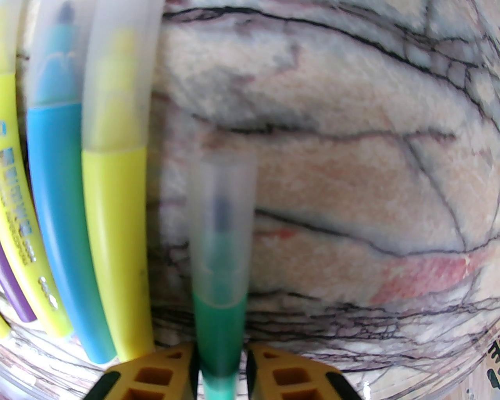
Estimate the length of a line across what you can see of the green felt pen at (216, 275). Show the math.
Actual span ≈ 1.5 cm
Edge pixels: (191, 274), (248, 278)
Span in pixels = √((248 − 191)² + (278 − 274)²) = 57 px
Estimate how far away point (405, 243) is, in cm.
7.0
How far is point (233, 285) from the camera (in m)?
0.064
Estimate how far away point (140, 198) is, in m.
0.059
